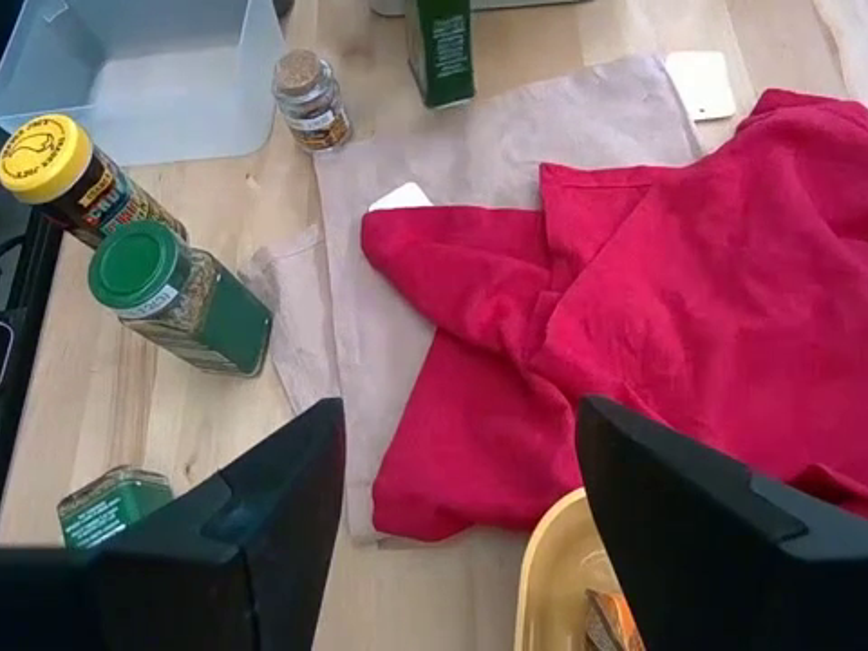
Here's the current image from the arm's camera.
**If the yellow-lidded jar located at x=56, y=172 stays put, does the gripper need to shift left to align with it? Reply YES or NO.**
YES

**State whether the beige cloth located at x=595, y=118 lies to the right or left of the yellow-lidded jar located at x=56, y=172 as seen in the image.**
right

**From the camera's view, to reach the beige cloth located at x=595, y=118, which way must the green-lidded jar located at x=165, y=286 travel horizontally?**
right

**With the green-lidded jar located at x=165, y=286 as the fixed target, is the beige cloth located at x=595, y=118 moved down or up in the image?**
down

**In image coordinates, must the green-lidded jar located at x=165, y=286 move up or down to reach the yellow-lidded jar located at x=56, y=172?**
up

